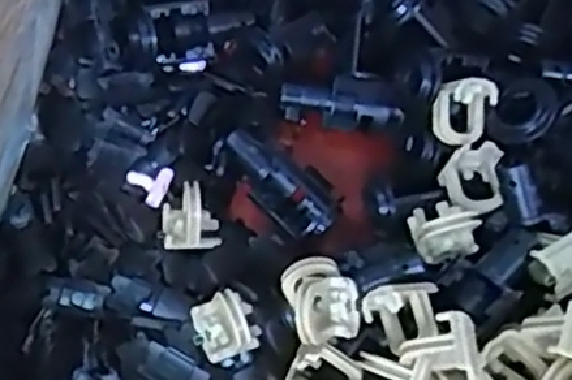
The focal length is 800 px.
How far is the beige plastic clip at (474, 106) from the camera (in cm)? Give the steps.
Edge pixels: (464, 78), (464, 146)
True span ≈ 2.6 cm
Span in pixels = 146 - 78 = 68 px
Distance = focal length * true span / span in pixels = 800 * 2.6 / 68 = 30.6 cm
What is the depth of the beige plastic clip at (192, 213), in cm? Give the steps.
Edge pixels: (189, 181), (189, 250)
True span ≈ 2.6 cm
Span in pixels = 250 - 181 = 69 px
Distance = focal length * true span / span in pixels = 800 * 2.6 / 69 = 30.1 cm
